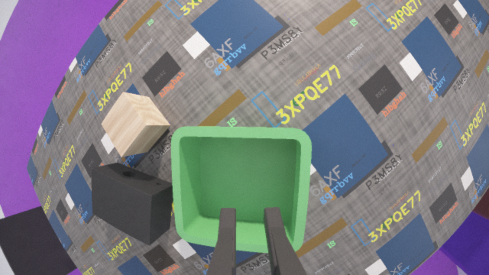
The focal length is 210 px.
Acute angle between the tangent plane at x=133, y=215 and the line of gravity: 90 degrees
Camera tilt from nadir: 11 degrees
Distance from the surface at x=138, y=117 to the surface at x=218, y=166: 9 cm
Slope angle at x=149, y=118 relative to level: 90 degrees
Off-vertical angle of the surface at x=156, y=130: 0 degrees
